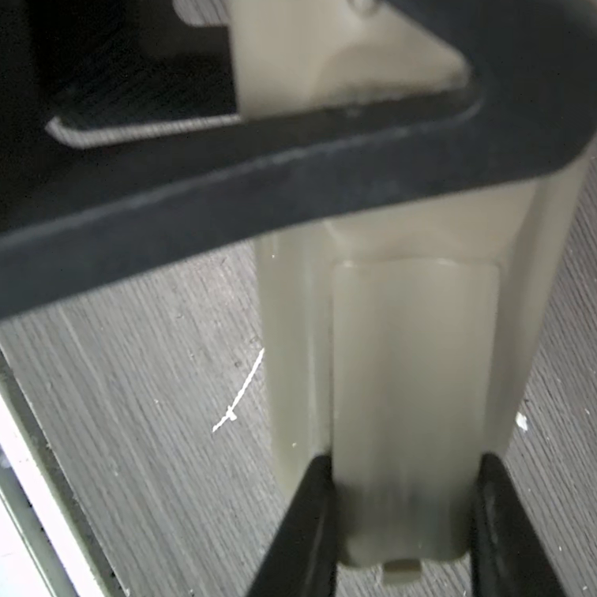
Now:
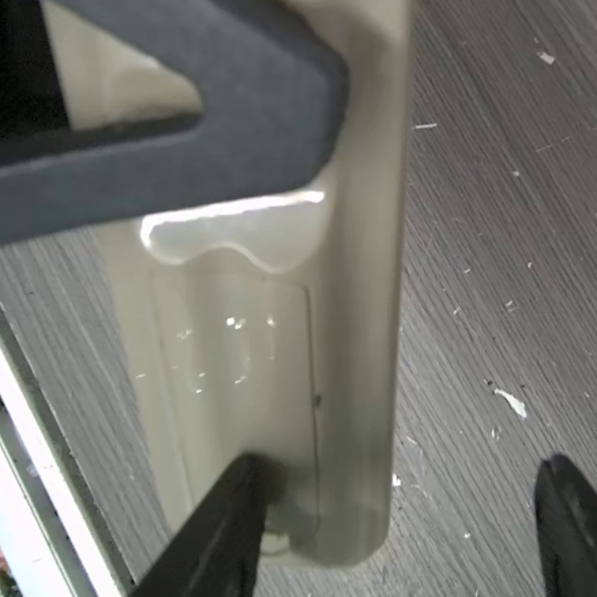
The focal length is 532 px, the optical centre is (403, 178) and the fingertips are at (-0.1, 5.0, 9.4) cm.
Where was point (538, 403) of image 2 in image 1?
[539, 418]
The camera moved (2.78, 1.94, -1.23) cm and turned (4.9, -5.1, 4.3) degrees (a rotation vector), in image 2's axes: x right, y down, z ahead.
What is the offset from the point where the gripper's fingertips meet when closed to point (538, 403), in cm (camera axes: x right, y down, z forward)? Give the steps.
Match in image 1: (539, 418)
Lens distortion: small
Corrected for the turn = (539, 418) rotated by (-4.9, 5.1, -4.3) degrees = (619, 470)
Disparity in x = 619 − 538 = 81 px
Pixels from centre = 619 − 403 = 216 px
Depth = (focal length × move right − pixels from centre × move ahead) / disparity = (532 × 2.78 − 216 × (-1.23)) / 81 = (1478.96 − (-265.68)) / 81 = 1744.64 / 81 = 21.5 cm
Right of the camera ≈ 5.5 cm
Down from the camera ≈ 8.6 cm
Offset = (right, down, depth) − fingertips = (5.5, 8.6, 21.5) − (-0.1, 5.0, 9.4) = (5.6, 3.6, 12.1) cm
Would the fingertips close on that exact spot? no
